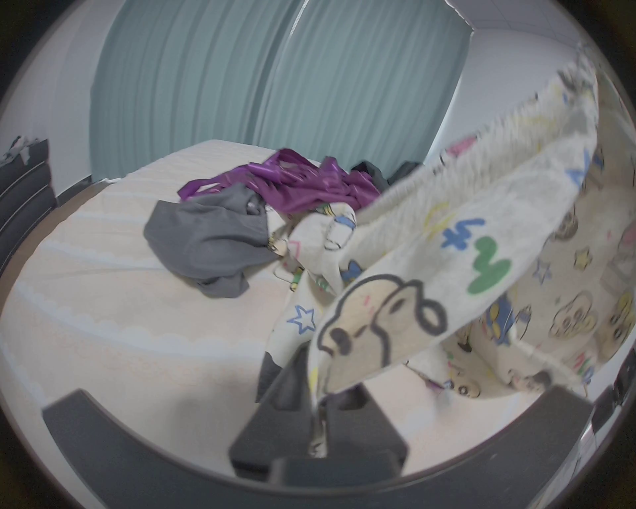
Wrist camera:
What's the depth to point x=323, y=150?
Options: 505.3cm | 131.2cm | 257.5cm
131.2cm
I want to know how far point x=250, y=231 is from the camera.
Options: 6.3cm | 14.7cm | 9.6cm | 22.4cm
14.7cm
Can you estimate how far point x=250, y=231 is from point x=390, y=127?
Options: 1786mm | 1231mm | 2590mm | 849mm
1786mm
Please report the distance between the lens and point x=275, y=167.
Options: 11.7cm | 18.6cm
18.6cm
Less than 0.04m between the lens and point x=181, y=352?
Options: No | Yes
No
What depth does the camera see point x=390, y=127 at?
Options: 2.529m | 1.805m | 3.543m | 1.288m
1.288m
